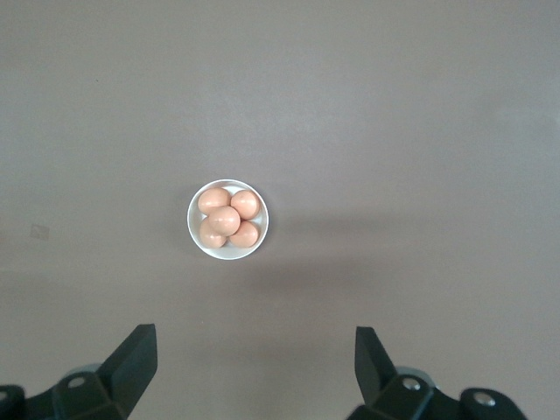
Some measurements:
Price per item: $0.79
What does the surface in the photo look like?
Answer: A plain, smooth grey surface
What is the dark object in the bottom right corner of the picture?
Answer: It looks like one of the gripper's black fingers.
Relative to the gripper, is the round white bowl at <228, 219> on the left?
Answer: Yep.
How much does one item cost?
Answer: One item costs $0.79.
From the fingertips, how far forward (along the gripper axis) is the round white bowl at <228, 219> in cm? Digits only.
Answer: 31.0
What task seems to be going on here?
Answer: Possibly a robot about to pick something up
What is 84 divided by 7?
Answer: 84 divided by 7 is 12.
